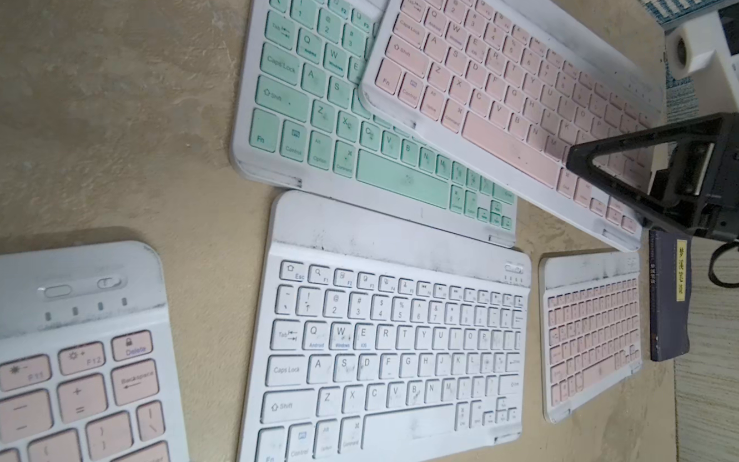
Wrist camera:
Say the depth of the spot at pixel (241, 266). Use a full sentence.
=> The image puts the spot at pixel (241, 266) at a depth of 18.3 cm.
What depth would a depth sensor at the camera report for the spot at pixel (345, 75)? Use a full sentence.
=> In this image, the depth of the spot at pixel (345, 75) is roughly 21.1 cm.
From where the camera is, is the spot at pixel (118, 291) the more distant one compared to the spot at pixel (240, 361)?
=> No.
